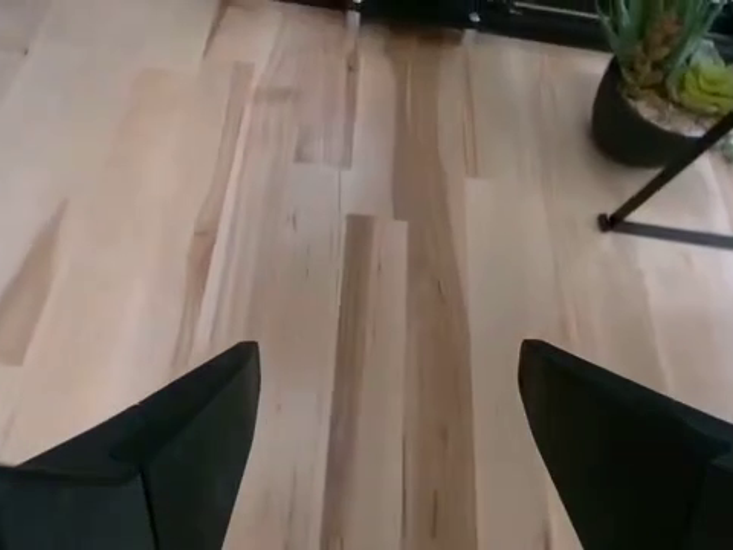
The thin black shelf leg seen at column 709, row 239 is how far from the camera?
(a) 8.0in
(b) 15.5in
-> b
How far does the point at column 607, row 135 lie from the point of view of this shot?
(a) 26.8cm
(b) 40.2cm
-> b
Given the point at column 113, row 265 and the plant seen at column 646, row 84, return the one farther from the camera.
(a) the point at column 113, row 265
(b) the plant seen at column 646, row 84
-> b
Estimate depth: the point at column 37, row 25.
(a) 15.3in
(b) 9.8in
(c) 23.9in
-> a
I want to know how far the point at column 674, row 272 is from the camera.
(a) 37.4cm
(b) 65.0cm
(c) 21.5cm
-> a
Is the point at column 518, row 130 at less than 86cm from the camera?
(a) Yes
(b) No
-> a
